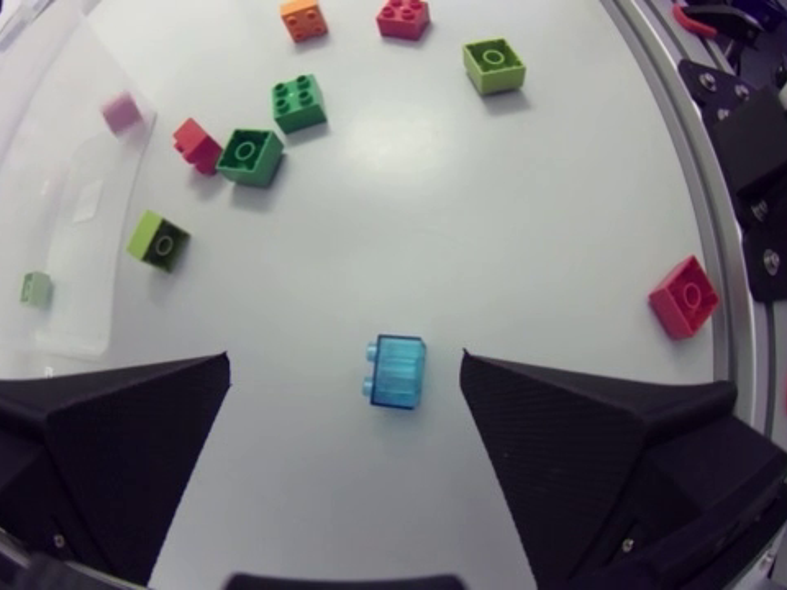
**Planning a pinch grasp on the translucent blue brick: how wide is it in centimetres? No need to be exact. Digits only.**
2

